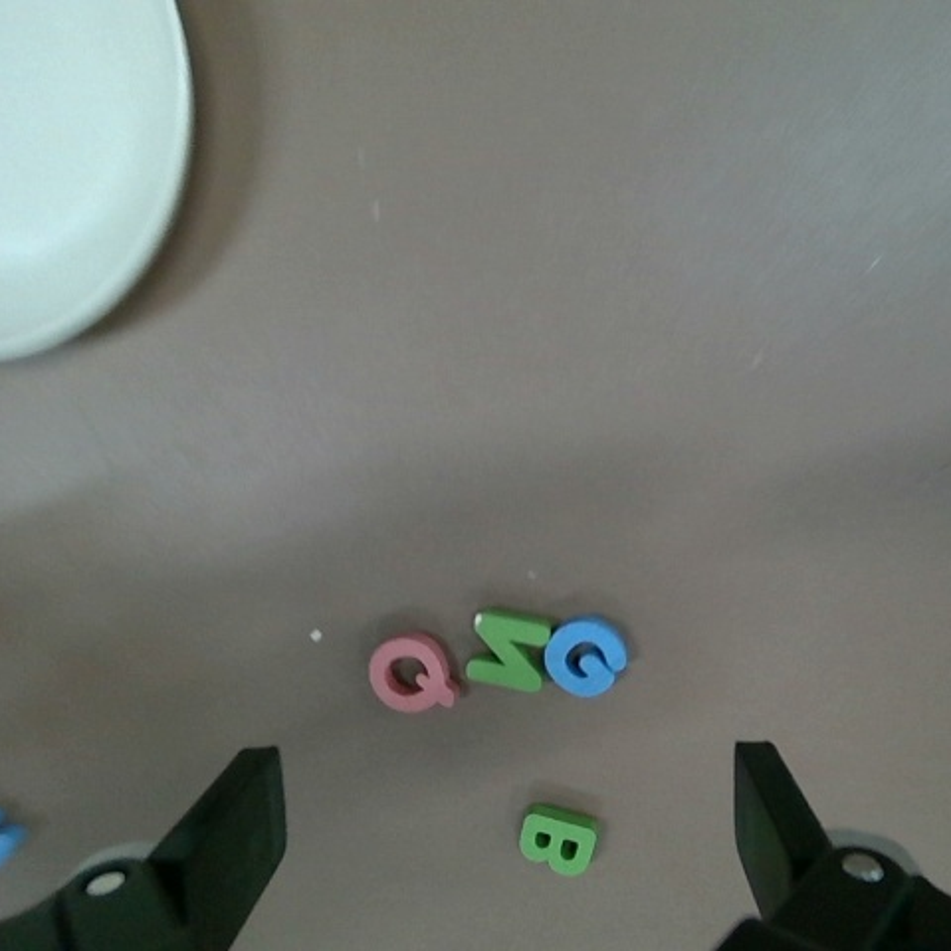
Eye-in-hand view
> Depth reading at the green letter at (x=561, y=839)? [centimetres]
approx. 32.2cm
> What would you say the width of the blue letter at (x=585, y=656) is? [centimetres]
approx. 3.1cm
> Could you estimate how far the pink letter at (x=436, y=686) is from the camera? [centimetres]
approx. 31.7cm
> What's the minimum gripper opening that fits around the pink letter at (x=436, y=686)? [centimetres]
approx. 3.5cm
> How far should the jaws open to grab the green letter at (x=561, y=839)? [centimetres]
approx. 3.2cm
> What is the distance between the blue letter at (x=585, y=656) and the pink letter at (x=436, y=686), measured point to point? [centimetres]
approx. 6.4cm
